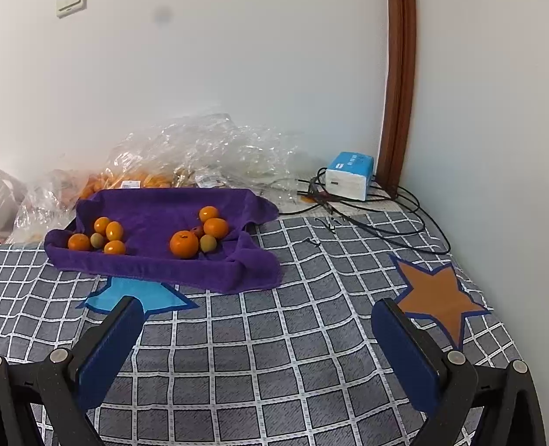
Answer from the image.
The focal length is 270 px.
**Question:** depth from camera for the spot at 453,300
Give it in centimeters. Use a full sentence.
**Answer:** Looking through the camera, the spot at 453,300 is about 31.6 cm away.

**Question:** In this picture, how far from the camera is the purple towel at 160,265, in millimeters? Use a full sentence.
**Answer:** In camera coordinates, the purple towel at 160,265 has a depth of 330 mm.

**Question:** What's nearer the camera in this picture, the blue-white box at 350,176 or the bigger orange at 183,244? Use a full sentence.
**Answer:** Between the bigger orange at 183,244 and the blue-white box at 350,176, the nearer to the camera turns out to be the bigger orange.

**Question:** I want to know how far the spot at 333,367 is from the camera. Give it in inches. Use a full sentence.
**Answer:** The distance from the camera to the spot at 333,367 is 9.7 in.

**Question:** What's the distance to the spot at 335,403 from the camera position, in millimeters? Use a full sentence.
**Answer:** The camera is separated from the spot at 335,403 by 213 mm.

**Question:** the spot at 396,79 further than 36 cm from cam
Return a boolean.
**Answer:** True

